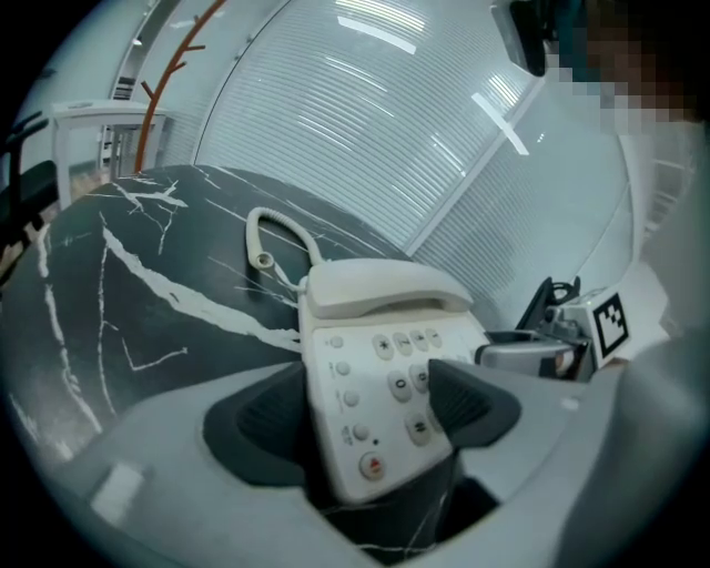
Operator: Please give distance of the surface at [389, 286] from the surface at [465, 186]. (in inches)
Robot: 29.0 in.
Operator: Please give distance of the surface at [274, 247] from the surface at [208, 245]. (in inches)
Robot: 3.2 in.
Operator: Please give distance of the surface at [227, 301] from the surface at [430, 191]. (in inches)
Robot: 28.8 in.
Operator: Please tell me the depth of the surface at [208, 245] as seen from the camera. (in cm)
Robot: 13.5 cm.
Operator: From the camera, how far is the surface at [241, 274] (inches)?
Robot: 5.5 in.
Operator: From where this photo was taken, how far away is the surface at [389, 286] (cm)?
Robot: 11.1 cm.
